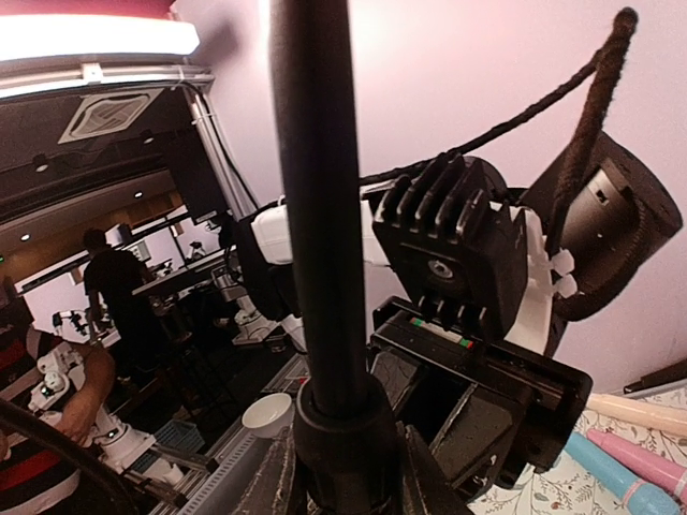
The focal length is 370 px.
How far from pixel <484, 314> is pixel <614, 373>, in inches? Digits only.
23.9
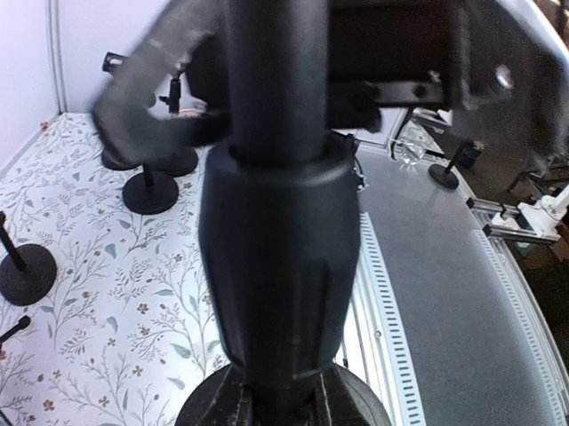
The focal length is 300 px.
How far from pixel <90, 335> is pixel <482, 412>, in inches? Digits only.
24.0
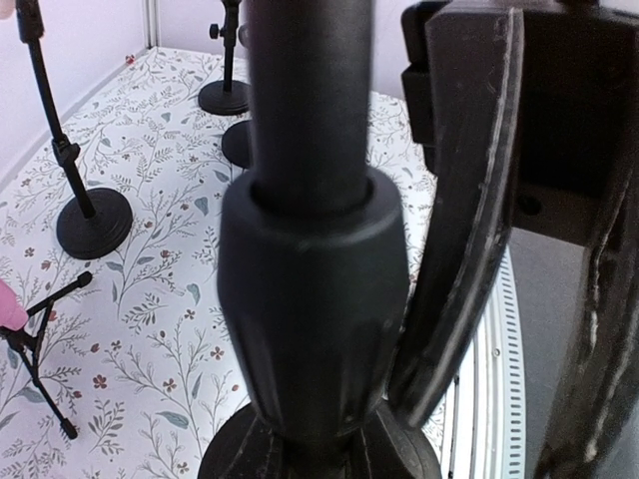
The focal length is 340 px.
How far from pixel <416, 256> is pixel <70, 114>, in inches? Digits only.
26.6
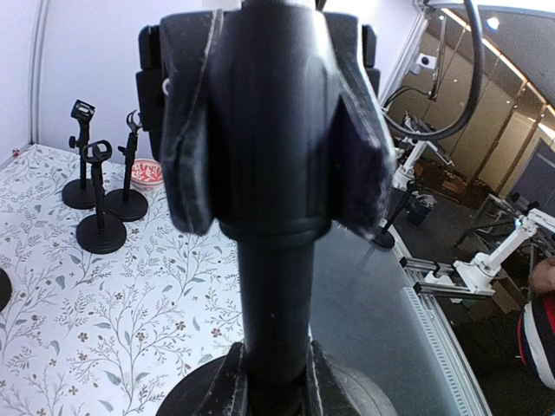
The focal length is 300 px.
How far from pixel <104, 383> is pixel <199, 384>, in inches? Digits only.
15.8
